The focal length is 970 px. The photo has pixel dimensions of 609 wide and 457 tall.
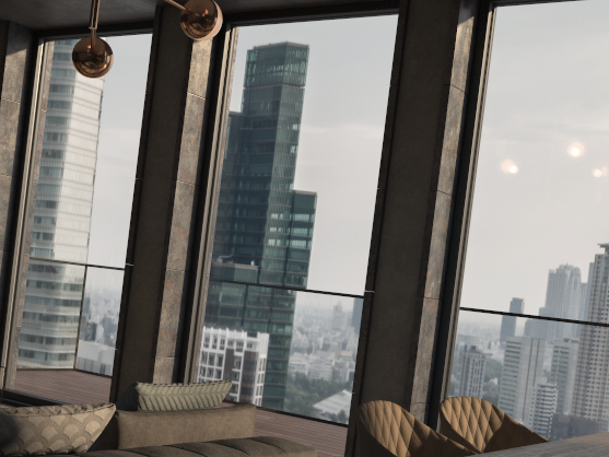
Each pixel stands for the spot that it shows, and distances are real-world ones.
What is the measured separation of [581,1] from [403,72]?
102 centimetres

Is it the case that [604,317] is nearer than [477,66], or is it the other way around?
[604,317]

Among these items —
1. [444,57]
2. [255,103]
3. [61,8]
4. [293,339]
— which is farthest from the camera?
[61,8]

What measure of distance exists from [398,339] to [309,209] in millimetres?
1179

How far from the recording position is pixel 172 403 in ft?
10.8

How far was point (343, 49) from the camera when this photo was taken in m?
6.29

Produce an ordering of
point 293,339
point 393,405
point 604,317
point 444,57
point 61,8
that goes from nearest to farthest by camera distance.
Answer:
point 393,405 → point 604,317 → point 444,57 → point 293,339 → point 61,8

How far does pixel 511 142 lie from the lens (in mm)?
5610

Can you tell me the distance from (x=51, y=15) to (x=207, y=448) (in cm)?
512

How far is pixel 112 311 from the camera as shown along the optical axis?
7.10 metres

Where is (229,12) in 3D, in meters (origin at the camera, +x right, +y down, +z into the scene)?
(-0.52, -1.48, 6.77)

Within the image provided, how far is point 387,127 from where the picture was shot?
5.70 meters

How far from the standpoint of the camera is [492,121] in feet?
18.6

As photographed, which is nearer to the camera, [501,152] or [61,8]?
[501,152]

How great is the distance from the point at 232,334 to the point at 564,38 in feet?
9.09

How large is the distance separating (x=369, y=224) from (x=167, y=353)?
168 cm

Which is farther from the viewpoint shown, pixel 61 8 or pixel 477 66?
pixel 61 8

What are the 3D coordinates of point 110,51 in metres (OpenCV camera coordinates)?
(-0.90, -0.81, 4.50)

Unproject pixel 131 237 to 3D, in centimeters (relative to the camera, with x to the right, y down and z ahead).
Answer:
(-120, 6, 668)

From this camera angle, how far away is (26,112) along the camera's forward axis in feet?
25.6

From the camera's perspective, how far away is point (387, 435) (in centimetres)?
294

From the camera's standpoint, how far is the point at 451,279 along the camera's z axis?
5.65m

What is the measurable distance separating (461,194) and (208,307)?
1977 millimetres
